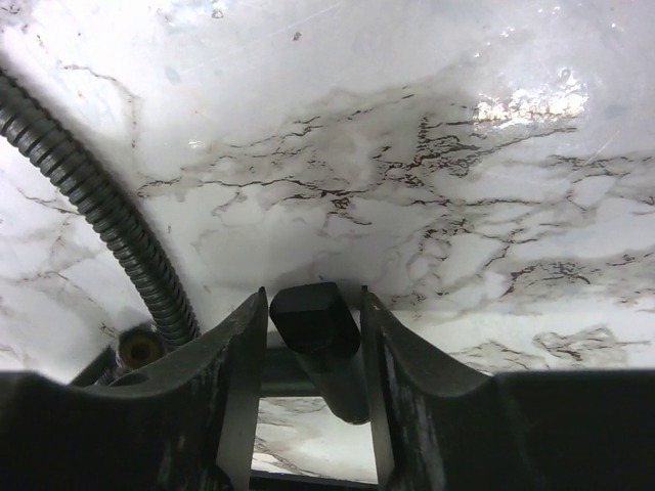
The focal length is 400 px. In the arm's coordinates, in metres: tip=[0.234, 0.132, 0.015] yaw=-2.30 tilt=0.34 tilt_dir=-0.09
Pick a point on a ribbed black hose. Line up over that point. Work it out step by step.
Ribbed black hose: pixel (28, 125)
Where the gripper would land: (313, 300)
Error right in the picture ~ -0.088 m
Error up in the picture ~ 0.064 m
Picture right, in the arm's axes = (cos(yaw), sin(yaw)) = (cos(-2.30), sin(-2.30)) = (-0.666, -0.746)
Picture up, in the arm's axes = (-sin(yaw), cos(yaw)) = (0.746, -0.666)
Move = error right * picture right + error up * picture up = -0.088 * (-0.666, -0.746) + 0.064 * (0.746, -0.666) = (0.106, 0.023) m
Goal = tip + move = (0.234, 0.132) + (0.106, 0.023) = (0.340, 0.155) m
Distance to move = sqrt(0.106**2 + 0.023**2) = 0.108 m
Lined up before moving (within 0.02 m)? 0.108 >= 0.02, so no
